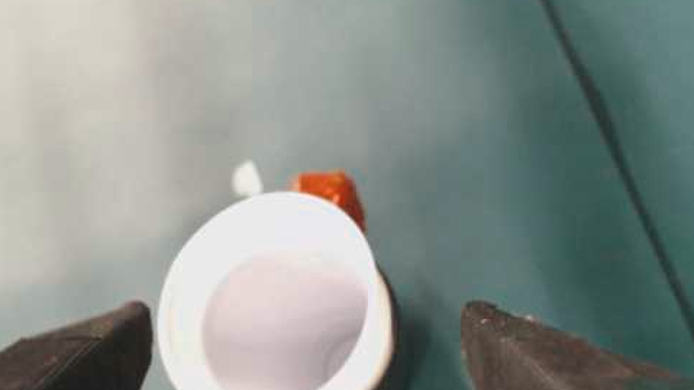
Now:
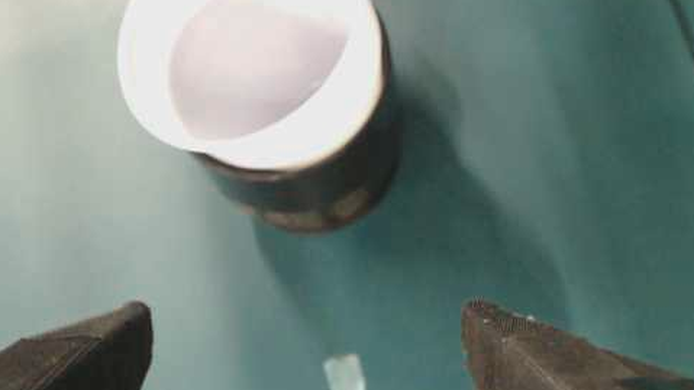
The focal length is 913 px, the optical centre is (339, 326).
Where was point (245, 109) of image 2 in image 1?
[269, 352]
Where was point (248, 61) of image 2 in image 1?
[271, 310]
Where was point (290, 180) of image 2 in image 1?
out of view
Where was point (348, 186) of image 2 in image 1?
out of view
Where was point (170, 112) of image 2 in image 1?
[205, 373]
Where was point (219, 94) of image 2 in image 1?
[246, 343]
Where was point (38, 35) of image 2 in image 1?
[76, 264]
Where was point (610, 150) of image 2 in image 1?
hidden
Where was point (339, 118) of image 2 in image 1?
[356, 381]
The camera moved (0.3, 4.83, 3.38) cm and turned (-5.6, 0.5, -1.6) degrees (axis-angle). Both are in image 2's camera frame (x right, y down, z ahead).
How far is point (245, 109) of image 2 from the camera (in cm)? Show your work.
In image 1: (269, 352)
Lens distortion: small
Corrected for the turn = (269, 352) rotated by (5.6, -0.5, 1.6) degrees = (261, 261)
Shift in y = 261 − 109 = 152 px
Pixels from centre = 261 − 326 = -65 px
Depth = (focal length × move down − pixels from centre × move ahead) / shift = (913 × 4.83 − (-65) × 3.38) / 152 = (4409.79 − (-219.7)) / 152 = 4629.49 / 152 = 30.5 cm
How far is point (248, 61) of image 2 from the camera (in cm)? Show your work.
In image 1: (271, 310)
Lens distortion: small
Corrected for the turn = (271, 310) rotated by (5.6, -0.5, 1.6) degrees = (264, 218)
Shift in y = 218 − 61 = 157 px
Pixels from centre = 218 − 326 = -108 px
Depth = (focal length × move down − pixels from centre × move ahead) / shift = (913 × 4.83 − (-108) × 3.38) / 157 = (4409.79 − (-365.04)) / 157 = 4774.83 / 157 = 30.4 cm
